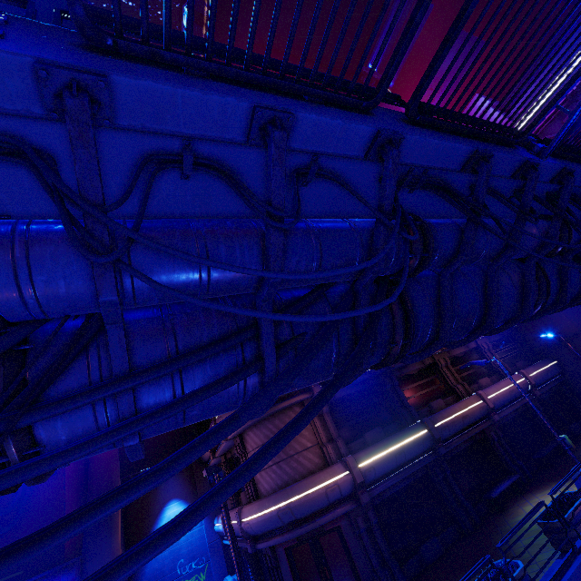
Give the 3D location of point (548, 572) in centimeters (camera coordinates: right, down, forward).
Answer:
(749, 818, 843)

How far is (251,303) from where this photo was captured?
3799mm

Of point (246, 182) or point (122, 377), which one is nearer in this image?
point (122, 377)

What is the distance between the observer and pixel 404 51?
9.85 feet

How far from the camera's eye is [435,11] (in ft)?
121

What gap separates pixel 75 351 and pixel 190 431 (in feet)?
79.2

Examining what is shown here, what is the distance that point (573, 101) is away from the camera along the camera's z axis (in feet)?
73.2

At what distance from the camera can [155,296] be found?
9.05 ft

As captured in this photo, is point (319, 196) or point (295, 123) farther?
point (319, 196)

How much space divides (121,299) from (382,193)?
3.06 metres

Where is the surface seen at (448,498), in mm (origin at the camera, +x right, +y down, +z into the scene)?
(7476, 9889, 13789)

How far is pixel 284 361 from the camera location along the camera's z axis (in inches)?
147

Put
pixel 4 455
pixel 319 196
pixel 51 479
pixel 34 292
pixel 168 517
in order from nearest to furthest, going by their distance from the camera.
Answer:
pixel 34 292
pixel 4 455
pixel 319 196
pixel 51 479
pixel 168 517

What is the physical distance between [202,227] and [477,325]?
19.4 feet

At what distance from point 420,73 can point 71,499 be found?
184 ft

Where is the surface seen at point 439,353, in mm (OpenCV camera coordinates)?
(10000, 4225, 19453)

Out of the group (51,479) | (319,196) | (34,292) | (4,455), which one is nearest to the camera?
(34,292)

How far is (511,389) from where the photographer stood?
1833cm

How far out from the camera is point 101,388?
8.42 ft

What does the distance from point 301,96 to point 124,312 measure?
3015 mm

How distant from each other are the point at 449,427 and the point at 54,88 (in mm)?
18660

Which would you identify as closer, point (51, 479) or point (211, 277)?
point (211, 277)

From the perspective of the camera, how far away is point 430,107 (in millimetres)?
5633
